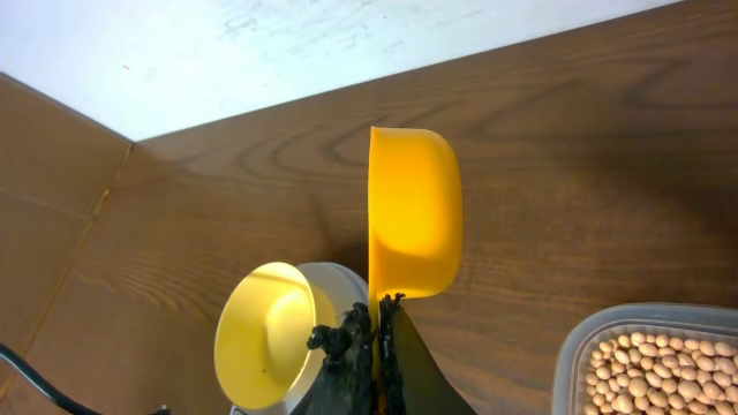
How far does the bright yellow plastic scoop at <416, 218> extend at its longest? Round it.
It's about 0.05 meters long.
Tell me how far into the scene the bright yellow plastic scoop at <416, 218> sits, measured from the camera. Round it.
I'd say 0.10 meters.
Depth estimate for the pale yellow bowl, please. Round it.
0.37 meters or so.
